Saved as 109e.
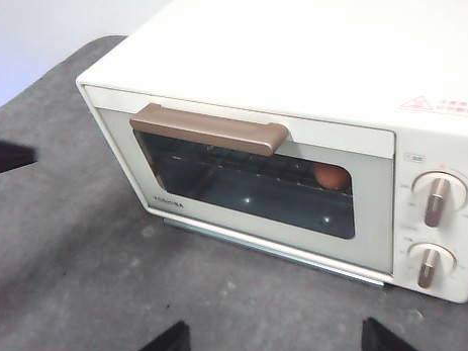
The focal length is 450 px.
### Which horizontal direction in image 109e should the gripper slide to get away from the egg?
left

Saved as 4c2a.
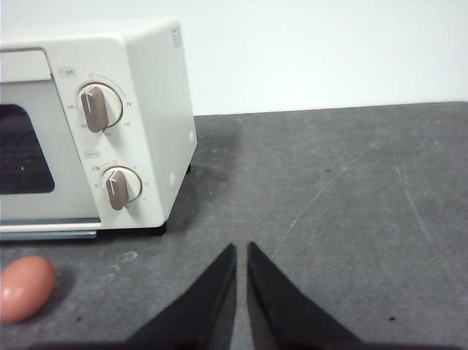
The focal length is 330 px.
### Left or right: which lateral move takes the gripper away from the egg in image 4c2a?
right

